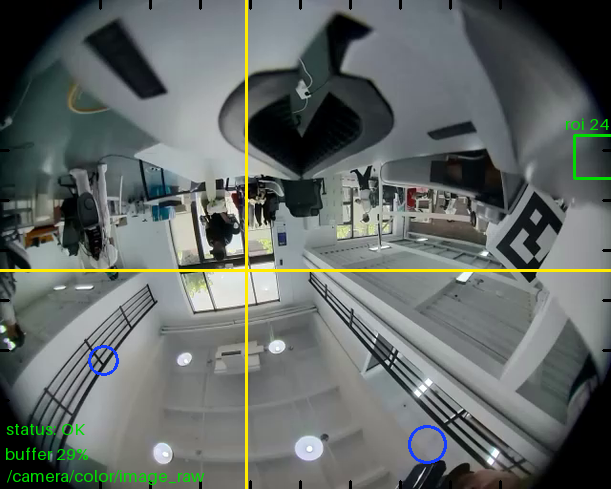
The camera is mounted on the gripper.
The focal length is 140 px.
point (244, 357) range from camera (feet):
12
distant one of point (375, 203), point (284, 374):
point (375, 203)
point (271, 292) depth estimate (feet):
18
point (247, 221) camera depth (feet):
14
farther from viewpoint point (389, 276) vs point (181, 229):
point (181, 229)
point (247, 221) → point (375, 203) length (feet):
17
